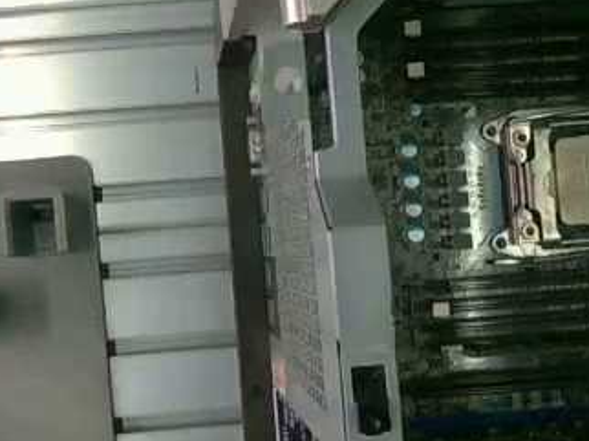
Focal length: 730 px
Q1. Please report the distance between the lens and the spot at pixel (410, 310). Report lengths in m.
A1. Looks like 0.366 meters.

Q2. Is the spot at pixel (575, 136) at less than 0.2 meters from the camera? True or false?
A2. false

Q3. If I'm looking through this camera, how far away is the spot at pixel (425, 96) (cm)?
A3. Somewhere near 37.3 centimeters.

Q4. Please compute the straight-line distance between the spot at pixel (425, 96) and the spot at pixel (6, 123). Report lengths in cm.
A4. Approximately 21.2 centimeters.

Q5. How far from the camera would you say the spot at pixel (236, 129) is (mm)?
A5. The depth is 357 millimeters.

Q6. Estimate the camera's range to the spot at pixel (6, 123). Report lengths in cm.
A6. 35.7 centimeters or so.

